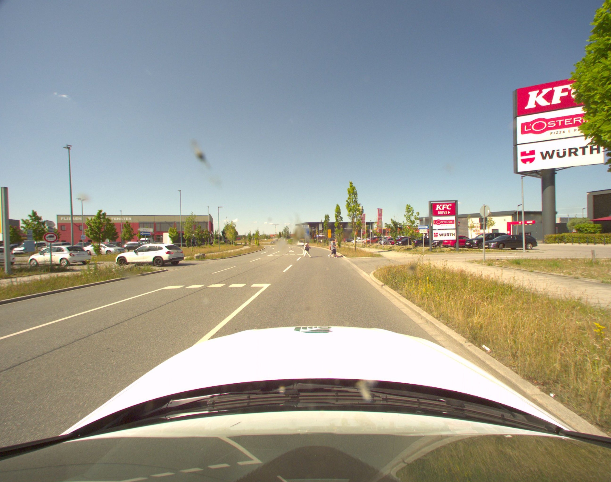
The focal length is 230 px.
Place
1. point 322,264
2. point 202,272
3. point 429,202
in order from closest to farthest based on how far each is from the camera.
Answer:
point 202,272 → point 322,264 → point 429,202

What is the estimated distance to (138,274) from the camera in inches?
459

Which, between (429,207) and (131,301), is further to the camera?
(429,207)

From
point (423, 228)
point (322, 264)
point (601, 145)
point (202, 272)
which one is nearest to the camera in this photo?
point (601, 145)

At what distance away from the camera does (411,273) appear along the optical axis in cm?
696

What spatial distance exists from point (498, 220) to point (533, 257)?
43.5 metres

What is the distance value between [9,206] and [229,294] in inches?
593

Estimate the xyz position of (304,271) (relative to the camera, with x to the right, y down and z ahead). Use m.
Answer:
(-0.24, 1.52, 11.24)

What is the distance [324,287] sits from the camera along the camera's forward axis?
7380 millimetres

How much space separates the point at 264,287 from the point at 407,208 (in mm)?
25862

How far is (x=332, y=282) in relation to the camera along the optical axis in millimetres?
8117

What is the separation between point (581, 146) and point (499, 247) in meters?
24.4

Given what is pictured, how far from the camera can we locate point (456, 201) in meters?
19.6

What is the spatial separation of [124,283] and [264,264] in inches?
279

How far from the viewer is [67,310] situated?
548 cm

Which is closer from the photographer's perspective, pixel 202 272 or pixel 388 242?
pixel 202 272

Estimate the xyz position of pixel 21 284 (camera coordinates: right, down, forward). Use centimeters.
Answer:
(-1136, 173, 900)

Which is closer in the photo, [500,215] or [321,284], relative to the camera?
[321,284]

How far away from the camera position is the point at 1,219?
12.0 metres

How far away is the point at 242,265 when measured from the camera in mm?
14424

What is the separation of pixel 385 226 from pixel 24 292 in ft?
114

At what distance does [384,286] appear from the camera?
6884 millimetres

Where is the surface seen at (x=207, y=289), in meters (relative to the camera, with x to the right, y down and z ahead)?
(-3.23, 1.55, 7.20)
